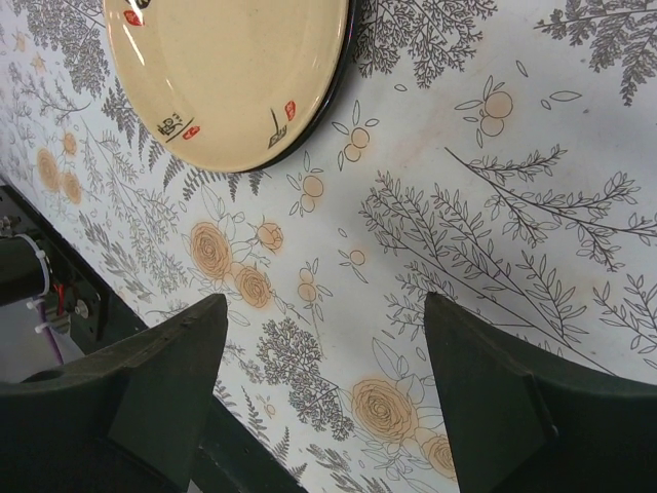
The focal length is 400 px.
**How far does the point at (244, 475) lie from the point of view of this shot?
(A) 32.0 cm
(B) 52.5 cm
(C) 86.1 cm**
A

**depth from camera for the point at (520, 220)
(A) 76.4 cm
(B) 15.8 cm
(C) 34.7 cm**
B

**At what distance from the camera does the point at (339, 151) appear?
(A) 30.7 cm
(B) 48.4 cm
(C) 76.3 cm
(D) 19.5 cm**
D

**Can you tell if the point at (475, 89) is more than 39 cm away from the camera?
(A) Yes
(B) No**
B

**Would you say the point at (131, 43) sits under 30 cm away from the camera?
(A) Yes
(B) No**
A

